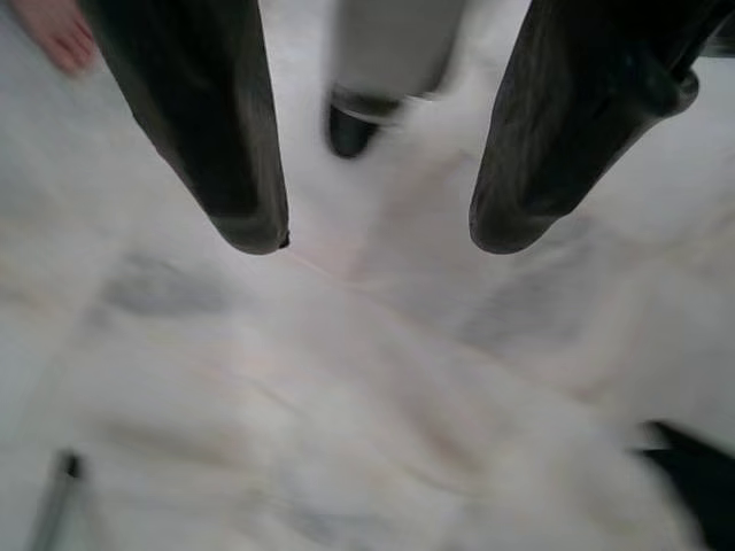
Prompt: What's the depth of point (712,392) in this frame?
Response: Close to 800 mm.

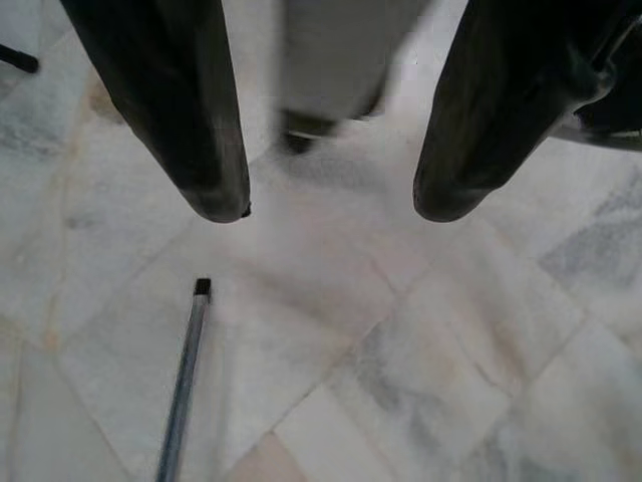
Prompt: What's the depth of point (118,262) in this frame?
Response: Close to 603 mm.

